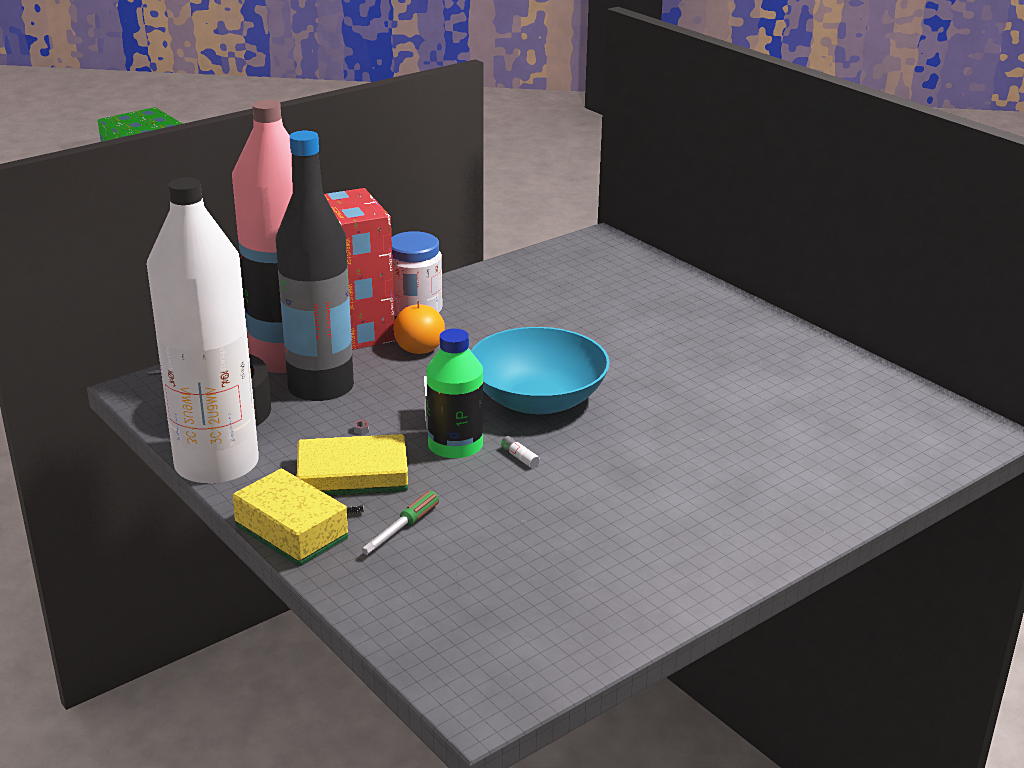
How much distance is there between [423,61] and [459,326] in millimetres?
3286

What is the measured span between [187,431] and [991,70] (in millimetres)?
3919

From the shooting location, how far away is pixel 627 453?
1.47 meters

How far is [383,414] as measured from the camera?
5.047ft

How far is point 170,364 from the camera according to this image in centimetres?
135.6

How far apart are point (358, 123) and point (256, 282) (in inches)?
22.26

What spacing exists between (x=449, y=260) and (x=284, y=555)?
1.04 meters

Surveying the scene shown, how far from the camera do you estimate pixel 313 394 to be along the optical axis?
1558 millimetres

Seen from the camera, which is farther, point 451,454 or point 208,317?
point 451,454

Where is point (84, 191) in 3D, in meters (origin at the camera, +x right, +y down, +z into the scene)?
(-0.566, -0.255, 1.826)

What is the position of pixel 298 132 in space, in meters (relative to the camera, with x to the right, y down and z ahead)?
(-0.225, -0.265, 1.452)

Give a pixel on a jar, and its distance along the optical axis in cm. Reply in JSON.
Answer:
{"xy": [416, 270], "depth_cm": 169.2}

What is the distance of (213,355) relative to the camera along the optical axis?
4.419 ft

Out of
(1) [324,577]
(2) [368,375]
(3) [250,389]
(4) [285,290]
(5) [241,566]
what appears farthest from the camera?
(5) [241,566]

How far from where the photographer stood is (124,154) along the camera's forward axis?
1840 mm

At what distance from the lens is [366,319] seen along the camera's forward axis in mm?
1654

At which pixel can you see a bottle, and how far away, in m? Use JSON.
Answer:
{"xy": [313, 283], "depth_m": 1.488}

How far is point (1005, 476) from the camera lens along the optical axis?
4.846ft

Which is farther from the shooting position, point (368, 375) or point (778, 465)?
point (368, 375)
